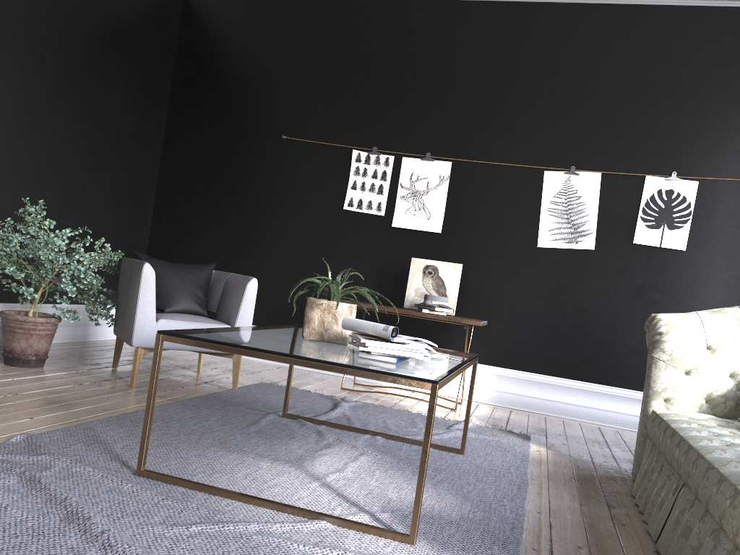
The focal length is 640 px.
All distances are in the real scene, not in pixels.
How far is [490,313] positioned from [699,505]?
3387mm

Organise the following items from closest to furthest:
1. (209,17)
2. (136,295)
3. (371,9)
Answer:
1. (136,295)
2. (371,9)
3. (209,17)

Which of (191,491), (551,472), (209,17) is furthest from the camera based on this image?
(209,17)

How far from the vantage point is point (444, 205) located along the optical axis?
5728 mm

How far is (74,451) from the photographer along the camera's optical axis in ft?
8.59

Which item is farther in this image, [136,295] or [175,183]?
[175,183]

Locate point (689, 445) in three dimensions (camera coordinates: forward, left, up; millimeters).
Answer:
(2534, -1262, -614)

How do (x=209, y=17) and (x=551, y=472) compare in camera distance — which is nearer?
(x=551, y=472)

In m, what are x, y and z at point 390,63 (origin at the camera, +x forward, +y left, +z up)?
(5.91, -0.19, 2.09)

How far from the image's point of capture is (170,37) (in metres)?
6.38

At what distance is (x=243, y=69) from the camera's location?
6.29m

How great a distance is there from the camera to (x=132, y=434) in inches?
117

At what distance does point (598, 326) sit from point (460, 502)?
3.13 meters

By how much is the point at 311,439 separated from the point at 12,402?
5.05 feet

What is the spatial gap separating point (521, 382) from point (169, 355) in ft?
10.1

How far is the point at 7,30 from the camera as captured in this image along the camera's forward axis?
4557 mm

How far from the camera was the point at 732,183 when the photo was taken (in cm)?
514

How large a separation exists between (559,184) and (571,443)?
2263 millimetres

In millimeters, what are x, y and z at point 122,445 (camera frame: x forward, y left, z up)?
(2793, 1079, -677)

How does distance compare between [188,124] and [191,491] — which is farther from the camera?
[188,124]

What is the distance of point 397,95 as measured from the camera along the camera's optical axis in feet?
19.3

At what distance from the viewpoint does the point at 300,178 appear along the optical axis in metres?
6.09

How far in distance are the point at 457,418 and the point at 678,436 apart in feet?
6.76
